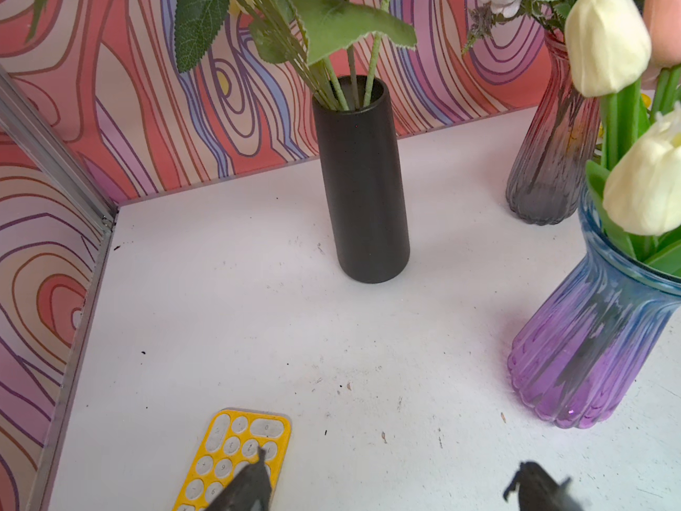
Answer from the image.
Dragging a cursor across the photo from the right edge to the left edge, which would it pass first, the yellow calculator or the black vase? the black vase
Looking from the camera, should the label 'the yellow calculator is on the left of the black vase' be rejected? no
